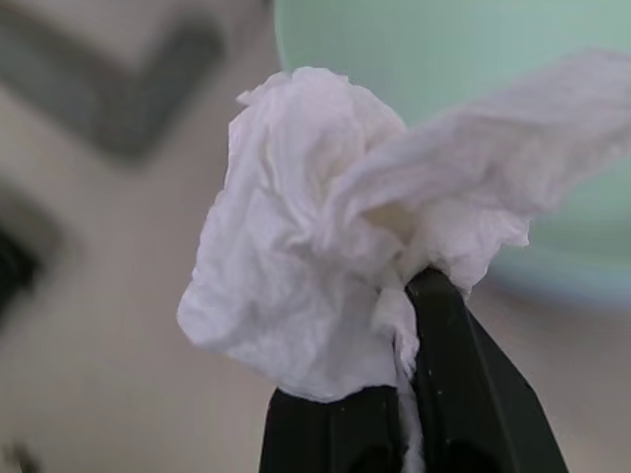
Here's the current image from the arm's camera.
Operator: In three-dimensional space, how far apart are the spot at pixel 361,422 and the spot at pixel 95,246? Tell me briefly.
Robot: Looks like 5.9 inches.
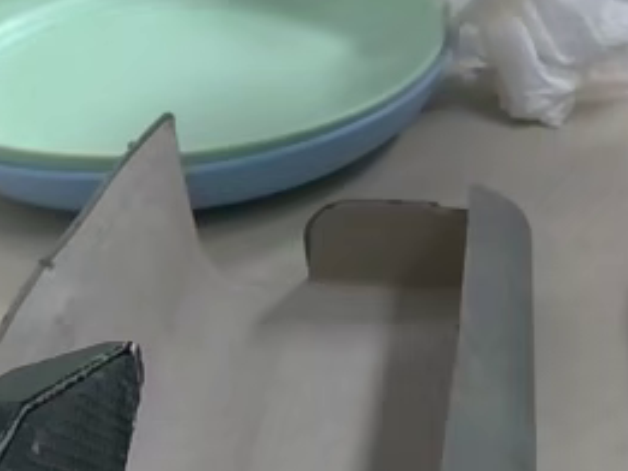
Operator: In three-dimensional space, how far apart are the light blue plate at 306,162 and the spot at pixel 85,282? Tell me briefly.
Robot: Looks like 4.0 inches.
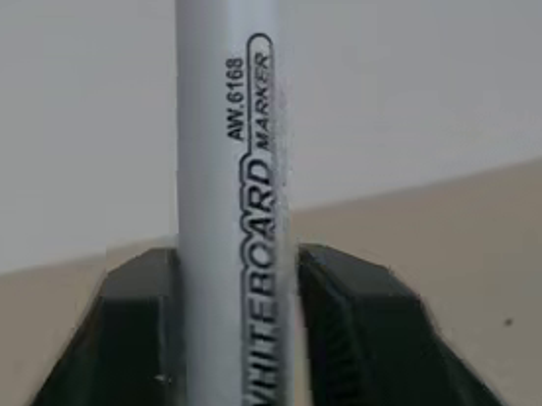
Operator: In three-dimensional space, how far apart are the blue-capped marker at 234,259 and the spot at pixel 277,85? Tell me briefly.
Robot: Looks like 0.9 inches.
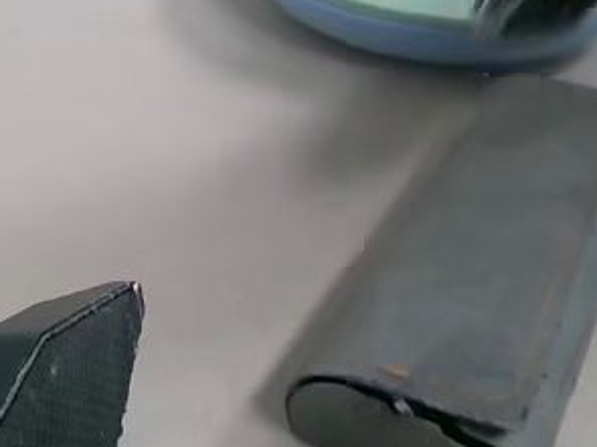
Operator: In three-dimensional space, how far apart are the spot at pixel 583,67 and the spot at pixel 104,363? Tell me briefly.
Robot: Looks like 11.6 inches.
